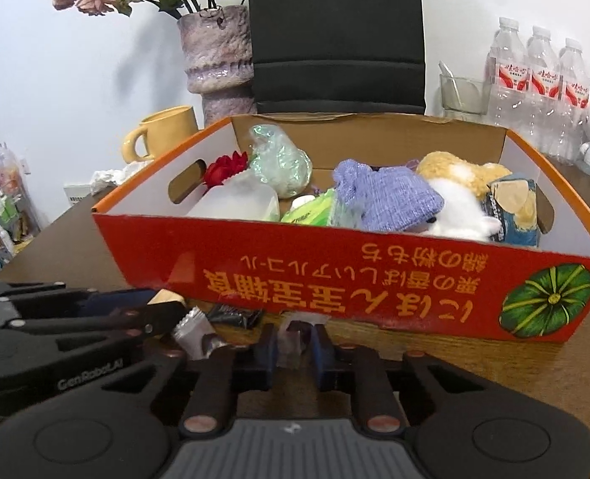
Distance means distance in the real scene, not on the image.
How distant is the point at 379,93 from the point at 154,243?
365 mm

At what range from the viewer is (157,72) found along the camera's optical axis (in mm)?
612

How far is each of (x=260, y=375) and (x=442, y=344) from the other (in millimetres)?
119

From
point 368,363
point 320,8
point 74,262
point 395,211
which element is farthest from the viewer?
point 320,8

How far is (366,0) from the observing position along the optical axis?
32.4 cm

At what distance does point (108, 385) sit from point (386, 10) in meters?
0.465

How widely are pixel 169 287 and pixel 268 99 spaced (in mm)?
358

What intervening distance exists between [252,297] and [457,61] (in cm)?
50.8

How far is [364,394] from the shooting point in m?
0.066

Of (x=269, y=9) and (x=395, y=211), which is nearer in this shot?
(x=395, y=211)

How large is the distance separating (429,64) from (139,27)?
0.643 metres

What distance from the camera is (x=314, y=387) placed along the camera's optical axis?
0.147 m

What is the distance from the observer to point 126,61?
616mm

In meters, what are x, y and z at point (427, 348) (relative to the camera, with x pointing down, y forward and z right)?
(0.060, 0.156, 0.074)

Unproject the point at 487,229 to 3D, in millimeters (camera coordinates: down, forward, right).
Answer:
(-8, 168, 120)

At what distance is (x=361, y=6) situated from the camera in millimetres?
332

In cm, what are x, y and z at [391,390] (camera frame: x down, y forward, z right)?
(3.7, 6.7, 2.4)

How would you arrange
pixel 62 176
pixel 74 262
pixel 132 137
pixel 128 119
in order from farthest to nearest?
pixel 62 176 > pixel 128 119 > pixel 132 137 > pixel 74 262

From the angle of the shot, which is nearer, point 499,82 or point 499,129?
point 499,129

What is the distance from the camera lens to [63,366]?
0.249 feet

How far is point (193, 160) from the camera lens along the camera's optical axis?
29.5 cm

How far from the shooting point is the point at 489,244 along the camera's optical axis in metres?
0.117

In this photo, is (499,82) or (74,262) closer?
(74,262)
